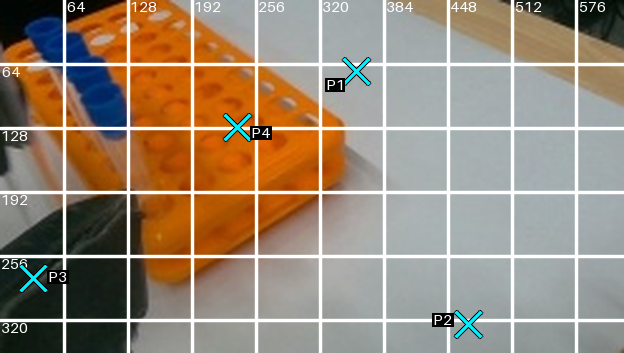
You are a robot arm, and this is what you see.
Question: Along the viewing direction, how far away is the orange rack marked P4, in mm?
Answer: 310

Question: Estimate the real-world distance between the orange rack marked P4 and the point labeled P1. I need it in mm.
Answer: 140

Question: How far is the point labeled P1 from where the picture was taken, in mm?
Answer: 417

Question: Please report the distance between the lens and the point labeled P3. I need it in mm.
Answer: 64

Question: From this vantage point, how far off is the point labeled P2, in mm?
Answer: 255

